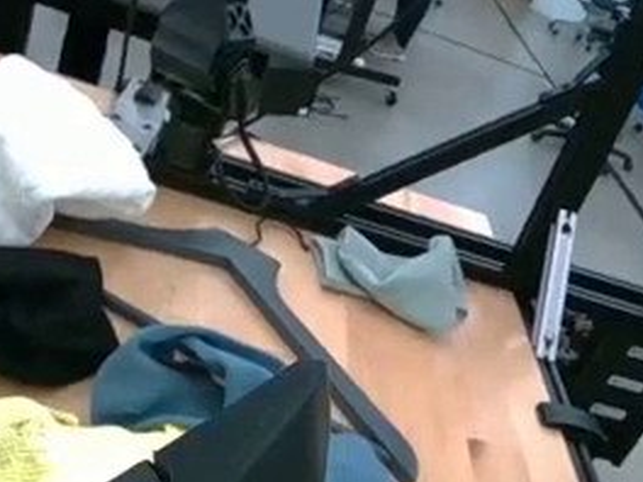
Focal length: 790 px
How far off is the spot at (286, 30) from whoever took this picture?
I'd estimate 1156 millimeters.
Please report the distance between the lens and the spot at (485, 317).
Roughly 755 millimeters from the viewpoint.
the camera and the spot at (444, 288) less than 300 millimeters apart? (Y/N)
N
If I'm looking through this camera, how far away is the spot at (593, 405)?
The camera is 885 millimeters from the spot at (593, 405).
Estimate how far from the lens the spot at (332, 315) is.
The depth is 675 millimeters.
The spot at (242, 118) is how far from the camera?
It's 764 millimeters away.
